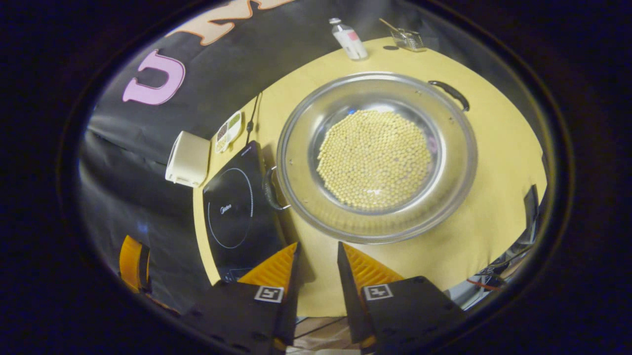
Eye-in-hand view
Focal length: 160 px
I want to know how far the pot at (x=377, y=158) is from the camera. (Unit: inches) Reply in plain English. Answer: The pot at (x=377, y=158) sits about 9.6 inches away.
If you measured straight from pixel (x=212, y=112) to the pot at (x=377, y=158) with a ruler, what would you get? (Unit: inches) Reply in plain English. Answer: Close to 25.4 inches.
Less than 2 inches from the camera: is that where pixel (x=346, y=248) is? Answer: No
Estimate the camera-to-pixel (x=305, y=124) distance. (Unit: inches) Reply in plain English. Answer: It's 11.2 inches away.
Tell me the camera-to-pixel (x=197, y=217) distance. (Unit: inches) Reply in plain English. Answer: I'd estimate 21.3 inches.
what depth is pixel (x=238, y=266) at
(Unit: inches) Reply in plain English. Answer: Roughly 10.9 inches.
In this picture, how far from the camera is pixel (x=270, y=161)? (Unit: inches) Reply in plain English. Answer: That's 14.5 inches.
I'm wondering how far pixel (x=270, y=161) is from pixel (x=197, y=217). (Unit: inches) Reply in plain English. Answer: Somewhere around 20.1 inches.
